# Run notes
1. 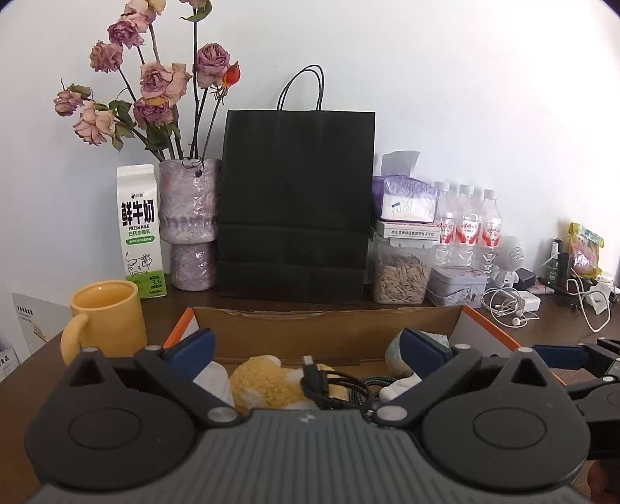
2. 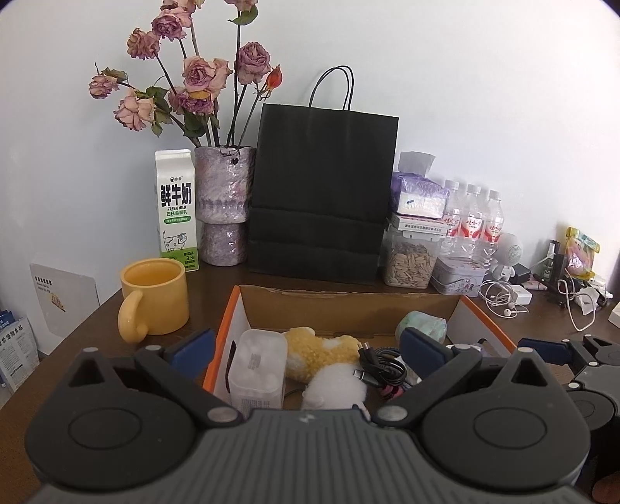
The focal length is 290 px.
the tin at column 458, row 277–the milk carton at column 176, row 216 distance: 56 cm
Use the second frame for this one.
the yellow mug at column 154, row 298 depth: 32 cm
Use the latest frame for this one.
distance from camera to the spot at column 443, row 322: 33 cm
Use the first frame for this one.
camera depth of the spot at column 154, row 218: 43 cm
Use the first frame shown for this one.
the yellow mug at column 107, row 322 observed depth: 26 cm
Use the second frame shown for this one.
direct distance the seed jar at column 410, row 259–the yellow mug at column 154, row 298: 45 cm
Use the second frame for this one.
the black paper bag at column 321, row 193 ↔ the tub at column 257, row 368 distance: 37 cm
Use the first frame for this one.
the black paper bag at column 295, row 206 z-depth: 46 cm
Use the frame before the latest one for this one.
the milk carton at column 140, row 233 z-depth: 42 cm
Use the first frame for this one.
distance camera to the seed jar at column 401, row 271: 48 cm
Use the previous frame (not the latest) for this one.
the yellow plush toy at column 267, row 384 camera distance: 21 cm
